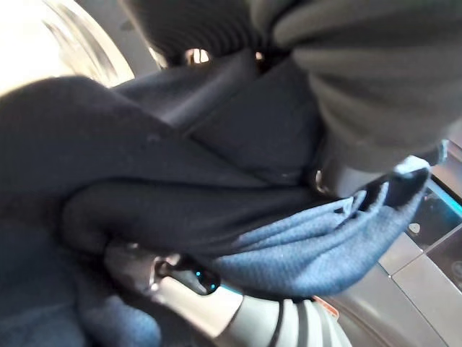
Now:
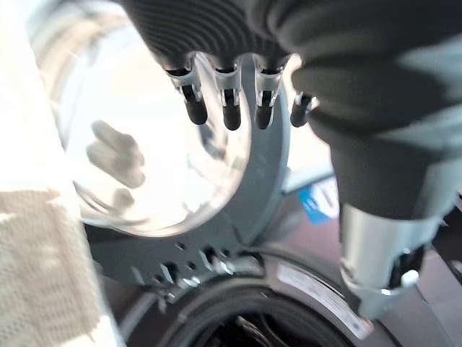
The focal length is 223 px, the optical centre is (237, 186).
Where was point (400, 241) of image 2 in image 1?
moved
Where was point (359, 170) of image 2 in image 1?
on the gripper
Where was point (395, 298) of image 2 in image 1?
moved
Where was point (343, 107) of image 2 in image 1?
on the gripper
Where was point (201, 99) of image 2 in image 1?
moved
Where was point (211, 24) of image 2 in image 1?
on the gripper
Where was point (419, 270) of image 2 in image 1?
moved
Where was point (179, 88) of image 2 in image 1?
moved
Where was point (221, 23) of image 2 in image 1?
on the gripper
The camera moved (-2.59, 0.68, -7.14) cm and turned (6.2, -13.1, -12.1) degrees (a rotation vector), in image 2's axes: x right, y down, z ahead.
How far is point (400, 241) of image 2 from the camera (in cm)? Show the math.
Same point in image 1: it moved, so can't triangulate
Depth by eye ~ 6.6 cm
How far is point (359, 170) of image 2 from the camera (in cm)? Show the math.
Same point in image 1: it moves with the camera, so can't triangulate
Depth by eye ~ 6.2 cm
